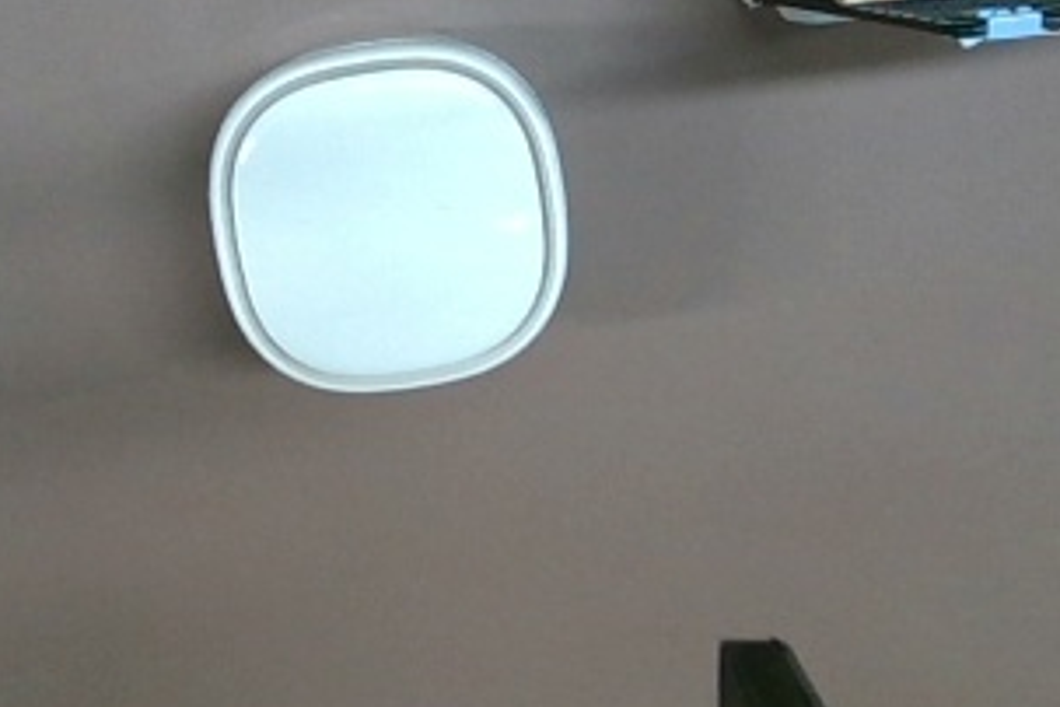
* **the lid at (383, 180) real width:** 0.13 meters
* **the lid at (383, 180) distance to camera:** 0.50 meters
